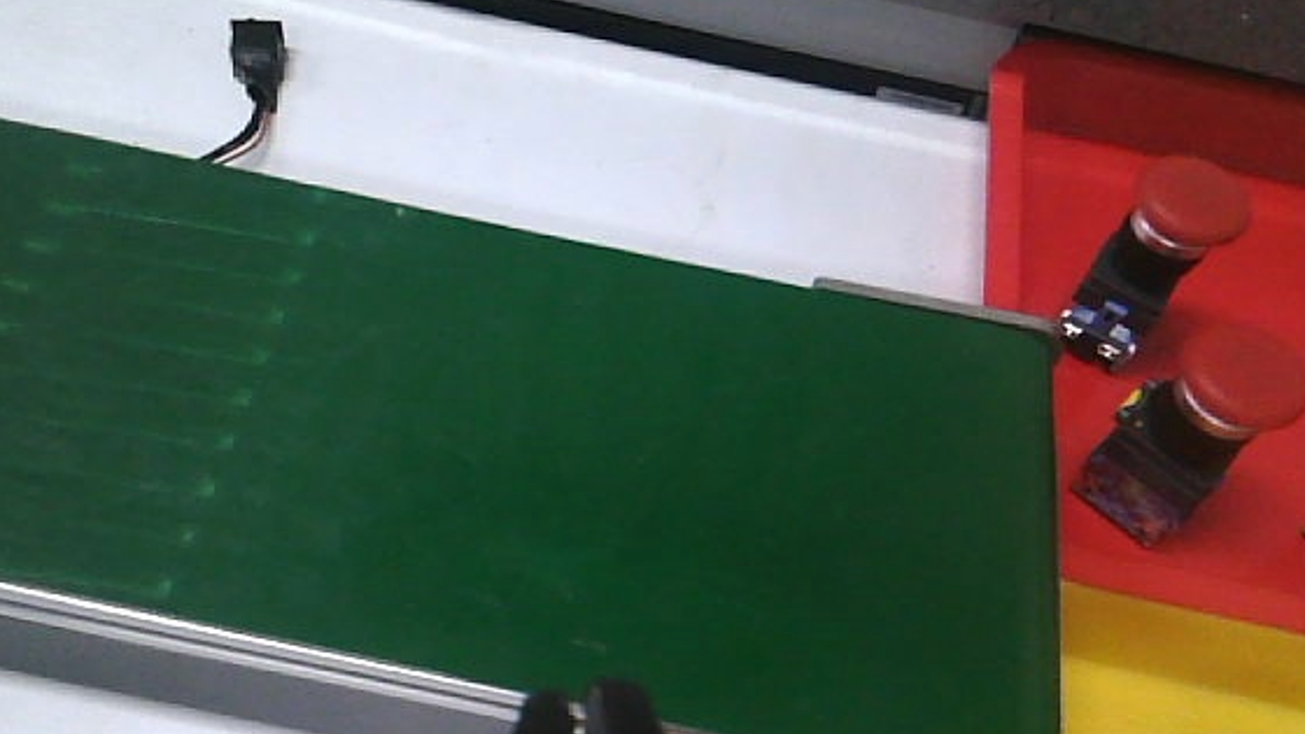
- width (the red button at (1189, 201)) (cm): 3.6
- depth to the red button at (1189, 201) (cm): 37.9
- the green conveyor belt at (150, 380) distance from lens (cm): 32.1
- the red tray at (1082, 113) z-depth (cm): 48.6
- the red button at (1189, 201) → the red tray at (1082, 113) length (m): 0.123
